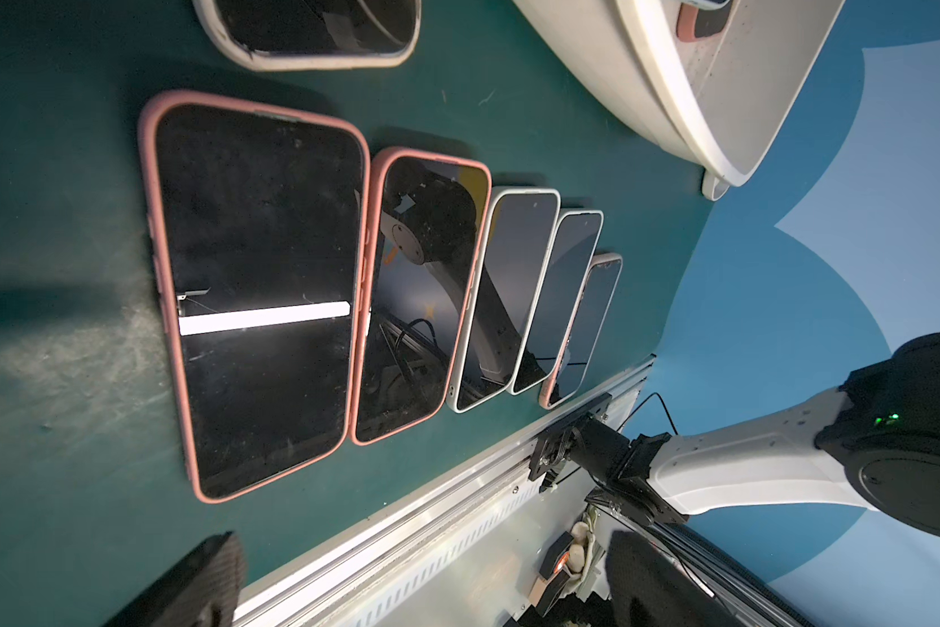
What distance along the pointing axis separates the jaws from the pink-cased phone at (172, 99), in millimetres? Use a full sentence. Projected onto the approach axis, the distance from the fingertips to the pink-cased phone at (172, 99) comes to 57 millimetres.
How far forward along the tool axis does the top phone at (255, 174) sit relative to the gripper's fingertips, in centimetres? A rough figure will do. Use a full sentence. To be level with the top phone at (255, 174), the gripper must still advance 7 centimetres.
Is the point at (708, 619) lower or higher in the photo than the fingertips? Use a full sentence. In the photo, the point at (708, 619) appears lower than the fingertips.
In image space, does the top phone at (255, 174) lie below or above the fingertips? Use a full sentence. In the image, the top phone at (255, 174) is above the fingertips.
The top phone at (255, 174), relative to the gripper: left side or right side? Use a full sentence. Measured against the claw, the top phone at (255, 174) lies left.
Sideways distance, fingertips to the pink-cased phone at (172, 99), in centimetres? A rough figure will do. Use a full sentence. With respect to the gripper tips, the lateral displacement of the pink-cased phone at (172, 99) is 7 centimetres left.
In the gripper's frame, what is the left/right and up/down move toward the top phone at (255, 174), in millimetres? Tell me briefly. Move the gripper 57 millimetres left and 72 millimetres up.
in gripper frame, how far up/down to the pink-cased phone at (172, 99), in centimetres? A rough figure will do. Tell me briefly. Go 9 centimetres up.
